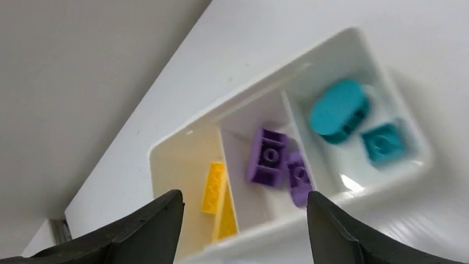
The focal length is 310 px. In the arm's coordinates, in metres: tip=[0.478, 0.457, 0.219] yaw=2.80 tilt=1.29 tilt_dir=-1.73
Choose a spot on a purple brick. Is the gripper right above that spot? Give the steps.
Purple brick: at (268, 152)
Spot straight below the gripper: (356, 238)
Error right in the image ~ -0.070 m
Error up in the image ~ 0.090 m
Image right, in the arm's axes = (cos(yaw), sin(yaw)) = (cos(2.80), sin(2.80)) = (-0.942, 0.335)
Image up, in the arm's axes = (-sin(yaw), cos(yaw)) = (-0.335, -0.942)
Move = error right * image right + error up * image up = -0.070 * (-0.942, 0.335) + 0.090 * (-0.335, -0.942) = (0.036, -0.108) m
New position = tip + move = (0.478, 0.457) + (0.036, -0.108) = (0.514, 0.349) m
Length of the move = sqrt(0.036**2 + (-0.108)**2) = 0.114 m
Lined up (within 0.02 m)? 0.114 >= 0.02, so no
